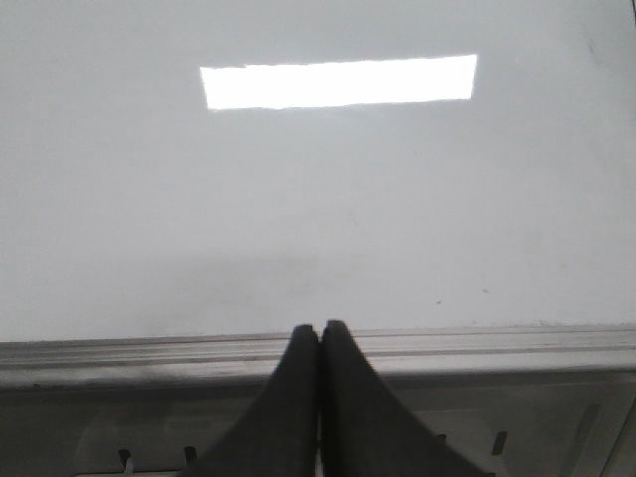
From the fingertips, the distance to the ledge at (497,348) comes to 124 mm.
